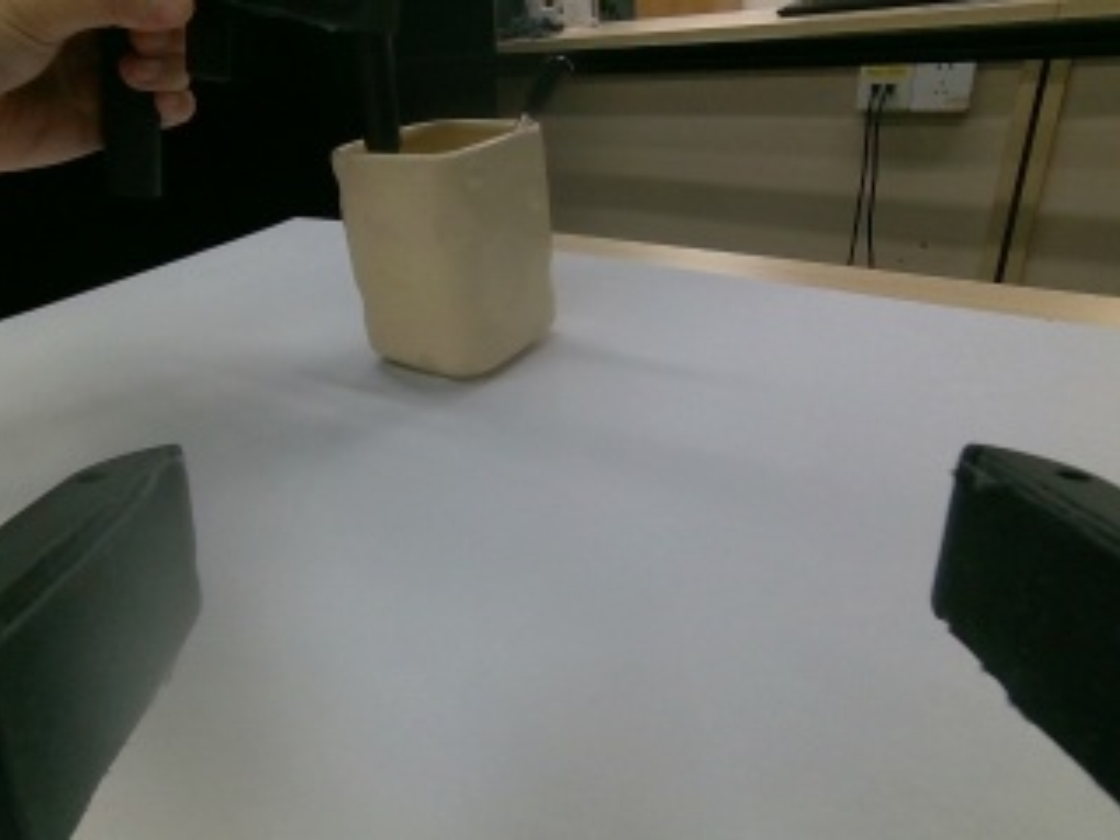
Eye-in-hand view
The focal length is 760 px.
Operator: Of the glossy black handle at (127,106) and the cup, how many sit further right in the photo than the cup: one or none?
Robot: none
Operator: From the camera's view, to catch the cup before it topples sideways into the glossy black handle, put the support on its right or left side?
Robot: left
